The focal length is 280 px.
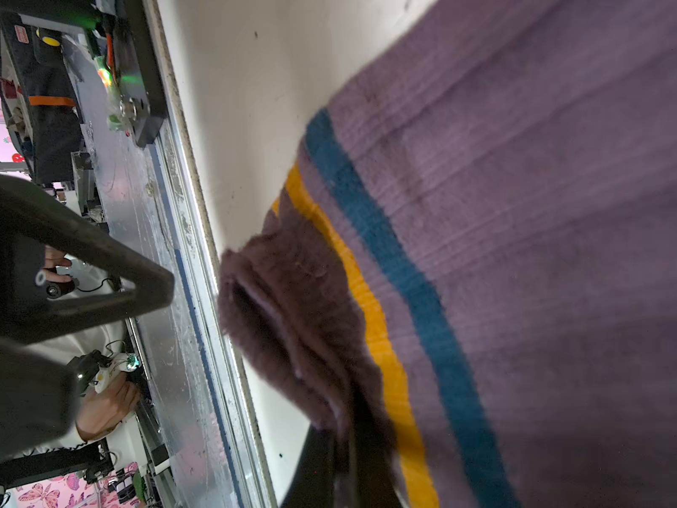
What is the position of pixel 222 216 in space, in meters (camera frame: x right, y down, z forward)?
(-0.064, -0.020, 0.158)

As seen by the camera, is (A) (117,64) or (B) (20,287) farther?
(A) (117,64)

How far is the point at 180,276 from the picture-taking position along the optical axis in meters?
0.229

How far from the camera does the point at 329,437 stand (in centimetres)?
7.6

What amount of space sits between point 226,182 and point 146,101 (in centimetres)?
8.9

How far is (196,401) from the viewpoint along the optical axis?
276mm

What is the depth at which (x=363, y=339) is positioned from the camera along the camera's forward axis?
0.263 feet

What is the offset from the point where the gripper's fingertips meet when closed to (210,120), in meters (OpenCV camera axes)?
(-0.064, -0.112, 0.049)

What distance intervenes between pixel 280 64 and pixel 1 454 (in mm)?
119

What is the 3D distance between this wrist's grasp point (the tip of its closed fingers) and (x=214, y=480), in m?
0.284

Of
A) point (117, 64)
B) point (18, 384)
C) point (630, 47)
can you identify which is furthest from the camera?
point (117, 64)

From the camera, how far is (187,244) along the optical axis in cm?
20.6

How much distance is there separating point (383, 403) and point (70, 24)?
0.277 m

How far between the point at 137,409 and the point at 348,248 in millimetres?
902

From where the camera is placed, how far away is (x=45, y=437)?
6.9 centimetres

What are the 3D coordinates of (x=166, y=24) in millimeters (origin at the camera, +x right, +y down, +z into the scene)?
(-99, -124, 162)

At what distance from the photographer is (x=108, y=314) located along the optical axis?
128 mm

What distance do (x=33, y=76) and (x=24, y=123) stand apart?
0.278 meters

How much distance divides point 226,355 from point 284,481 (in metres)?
0.080

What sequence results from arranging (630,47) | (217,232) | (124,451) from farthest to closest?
(124,451), (217,232), (630,47)

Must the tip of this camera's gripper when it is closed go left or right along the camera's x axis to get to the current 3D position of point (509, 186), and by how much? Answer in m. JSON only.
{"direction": "right", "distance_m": 0.029}

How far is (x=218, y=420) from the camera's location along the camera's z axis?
23.2 centimetres

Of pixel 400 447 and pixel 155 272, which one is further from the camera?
pixel 155 272

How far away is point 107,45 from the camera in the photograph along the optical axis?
202mm

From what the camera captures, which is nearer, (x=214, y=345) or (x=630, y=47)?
(x=630, y=47)

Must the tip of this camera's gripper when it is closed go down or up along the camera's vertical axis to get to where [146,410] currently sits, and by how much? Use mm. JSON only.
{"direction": "down", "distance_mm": 308}

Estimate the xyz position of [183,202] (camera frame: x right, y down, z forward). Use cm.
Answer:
(-10.5, -3.3, 19.3)
